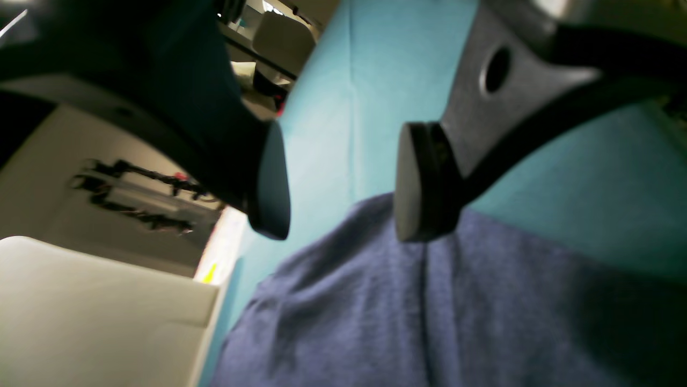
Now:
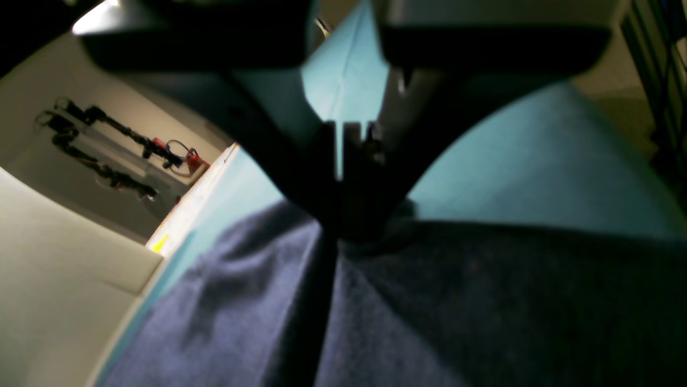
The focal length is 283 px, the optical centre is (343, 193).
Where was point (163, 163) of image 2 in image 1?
[192, 196]
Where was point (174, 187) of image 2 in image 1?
[207, 215]
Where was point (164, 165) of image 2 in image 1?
[193, 197]
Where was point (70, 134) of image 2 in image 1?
[105, 191]
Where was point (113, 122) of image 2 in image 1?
[139, 170]
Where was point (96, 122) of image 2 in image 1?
[125, 174]
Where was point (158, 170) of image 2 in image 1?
[189, 204]
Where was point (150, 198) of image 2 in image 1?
[189, 231]
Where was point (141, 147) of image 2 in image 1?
[170, 186]
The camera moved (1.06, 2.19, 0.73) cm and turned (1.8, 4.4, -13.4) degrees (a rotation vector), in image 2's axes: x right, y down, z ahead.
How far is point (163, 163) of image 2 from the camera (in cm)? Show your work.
Match in image 1: (192, 196)
Lens distortion: small
Corrected for the turn = (192, 196) rotated by (-1.8, -4.4, 13.4) degrees = (166, 166)
Parallax in x = 166 - 163 = 3 px, too small to triangulate
Depth ~ 181.7 cm
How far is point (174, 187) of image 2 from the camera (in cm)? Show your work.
Match in image 1: (207, 215)
Lens distortion: small
Corrected for the turn = (207, 215) rotated by (-1.8, -4.4, 13.4) degrees = (177, 189)
Parallax in x = 177 - 174 = 3 px, too small to triangulate
Depth ~ 180.7 cm
